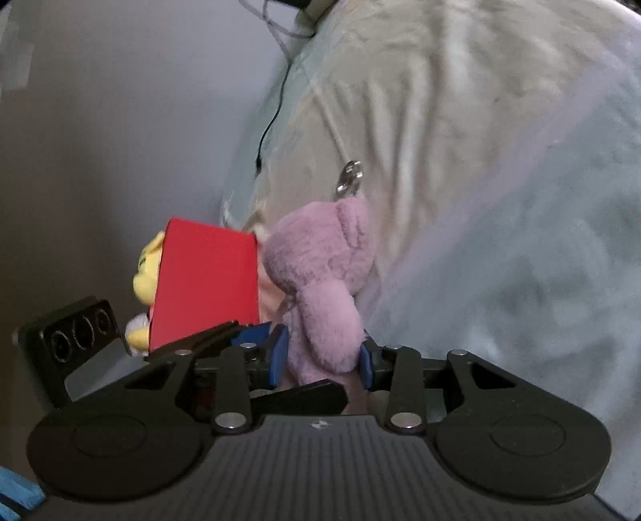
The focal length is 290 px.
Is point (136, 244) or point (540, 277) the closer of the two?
point (540, 277)

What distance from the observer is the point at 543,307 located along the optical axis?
85 millimetres

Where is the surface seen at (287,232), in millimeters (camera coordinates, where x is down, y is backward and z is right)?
(-14, -145, -17)

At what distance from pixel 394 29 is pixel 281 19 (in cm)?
44.4

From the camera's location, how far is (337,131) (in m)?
0.257

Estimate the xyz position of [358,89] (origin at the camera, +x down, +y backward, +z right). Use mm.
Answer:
(-152, -233, 32)

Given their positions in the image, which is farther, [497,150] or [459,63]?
[459,63]

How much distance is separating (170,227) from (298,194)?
185 millimetres

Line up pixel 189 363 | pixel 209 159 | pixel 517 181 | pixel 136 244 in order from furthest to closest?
pixel 136 244, pixel 209 159, pixel 517 181, pixel 189 363

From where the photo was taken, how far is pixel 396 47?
0.190 m

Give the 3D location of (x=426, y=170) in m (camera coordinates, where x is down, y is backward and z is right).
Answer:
(-0.049, -0.150, 0.056)

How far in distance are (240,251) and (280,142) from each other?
169mm

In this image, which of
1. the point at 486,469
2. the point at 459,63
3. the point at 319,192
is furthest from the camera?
the point at 319,192

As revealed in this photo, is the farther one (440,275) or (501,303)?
(440,275)

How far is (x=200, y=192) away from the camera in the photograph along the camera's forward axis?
31.45 inches

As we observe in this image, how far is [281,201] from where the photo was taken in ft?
1.173

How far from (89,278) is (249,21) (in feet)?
3.593

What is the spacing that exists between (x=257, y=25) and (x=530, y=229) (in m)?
0.655

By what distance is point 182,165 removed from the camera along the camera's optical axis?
715 mm

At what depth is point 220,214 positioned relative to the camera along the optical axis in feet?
2.670

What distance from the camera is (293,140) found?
1.199 ft

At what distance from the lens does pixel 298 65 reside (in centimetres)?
42.7

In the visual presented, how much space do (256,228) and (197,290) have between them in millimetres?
143
